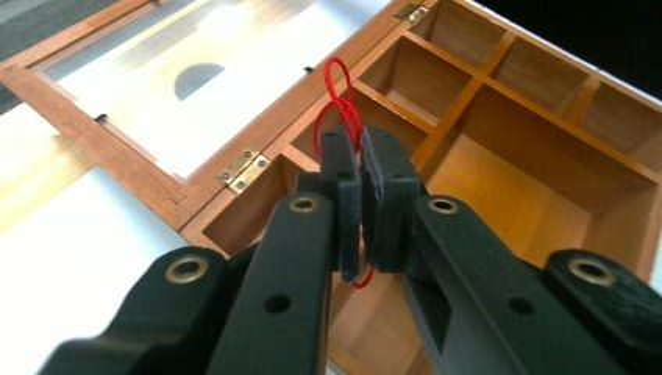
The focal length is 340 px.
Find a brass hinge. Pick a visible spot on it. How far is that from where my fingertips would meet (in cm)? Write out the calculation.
Where the fingertips would meet: pixel (346, 173), depth ≈ 10.8 cm
Brass hinge: pixel (247, 167), depth ≈ 17.2 cm
Forward = object depth - fingertip depth = 17.2 - 10.8 = 6.4 cm
Right of the fingertips ≈ -4.7 cm
Down from the fingertips ≈ -0.5 cm
Straight-line distance = √(forward² + right² + down²) = √(6.4² + (-4.7)² + (-0.5)²) = 8.0 cm
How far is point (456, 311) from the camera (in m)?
0.061
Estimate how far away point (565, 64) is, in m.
0.243
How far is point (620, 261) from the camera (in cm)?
18.4
